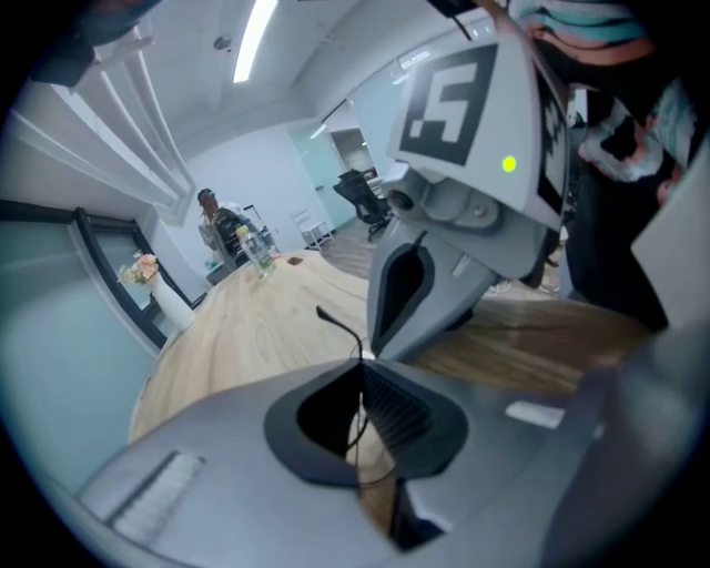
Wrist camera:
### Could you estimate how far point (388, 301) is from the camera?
It's 138 millimetres away.

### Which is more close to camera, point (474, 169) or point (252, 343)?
Going with point (474, 169).

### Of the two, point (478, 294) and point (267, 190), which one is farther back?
The farther one is point (267, 190).

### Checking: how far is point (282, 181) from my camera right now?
Roughly 2678 millimetres from the viewpoint.

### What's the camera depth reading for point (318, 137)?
The camera is 2891 millimetres from point (318, 137).

